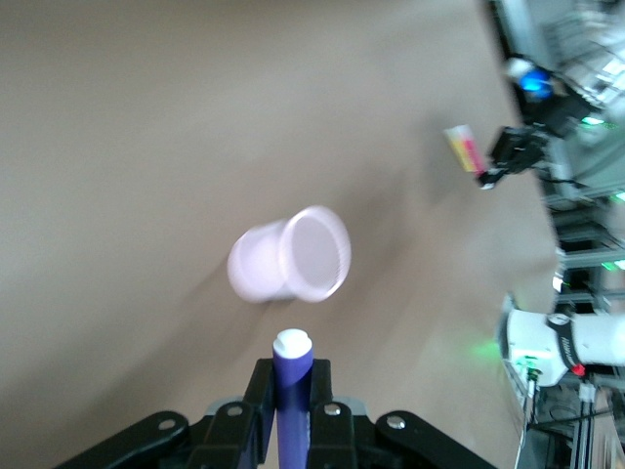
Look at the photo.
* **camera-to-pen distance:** 14.7 cm.
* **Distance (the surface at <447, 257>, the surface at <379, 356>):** 31.5 cm.
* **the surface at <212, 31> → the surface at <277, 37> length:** 11.3 cm.
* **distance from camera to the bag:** No bag visible.
